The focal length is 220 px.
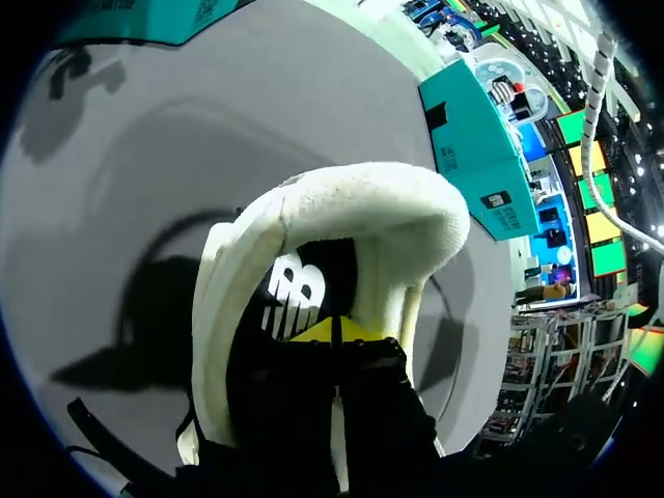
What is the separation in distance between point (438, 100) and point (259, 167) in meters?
0.39

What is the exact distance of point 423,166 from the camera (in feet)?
0.99

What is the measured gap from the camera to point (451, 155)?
12.03 inches

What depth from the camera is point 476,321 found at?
341mm

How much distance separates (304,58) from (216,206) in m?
0.22

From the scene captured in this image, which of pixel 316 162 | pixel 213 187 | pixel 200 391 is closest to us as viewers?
pixel 200 391

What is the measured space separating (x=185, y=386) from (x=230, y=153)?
6.53 inches

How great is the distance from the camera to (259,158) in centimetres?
15.4

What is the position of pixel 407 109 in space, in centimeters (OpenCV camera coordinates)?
(12.3, -22.7, 32.3)

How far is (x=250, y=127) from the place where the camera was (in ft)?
0.50

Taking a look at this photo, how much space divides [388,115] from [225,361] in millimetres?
331

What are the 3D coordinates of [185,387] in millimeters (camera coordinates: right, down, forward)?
(-96, 94, 90)

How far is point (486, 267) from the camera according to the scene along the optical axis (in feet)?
1.34

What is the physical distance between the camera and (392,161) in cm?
25.4

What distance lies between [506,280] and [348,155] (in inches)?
26.77

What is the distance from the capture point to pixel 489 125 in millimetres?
248

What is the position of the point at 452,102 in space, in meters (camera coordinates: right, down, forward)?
(0.218, -0.257, 0.313)

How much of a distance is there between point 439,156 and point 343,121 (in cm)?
19.8

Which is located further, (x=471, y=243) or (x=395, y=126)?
(x=471, y=243)

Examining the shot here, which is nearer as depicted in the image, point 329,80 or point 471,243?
point 329,80

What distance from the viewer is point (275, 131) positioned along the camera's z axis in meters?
0.17

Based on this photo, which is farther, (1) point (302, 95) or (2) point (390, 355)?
(1) point (302, 95)

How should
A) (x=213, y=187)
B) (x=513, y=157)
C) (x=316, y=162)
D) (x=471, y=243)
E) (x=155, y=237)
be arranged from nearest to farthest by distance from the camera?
(x=155, y=237) < (x=213, y=187) < (x=316, y=162) < (x=513, y=157) < (x=471, y=243)
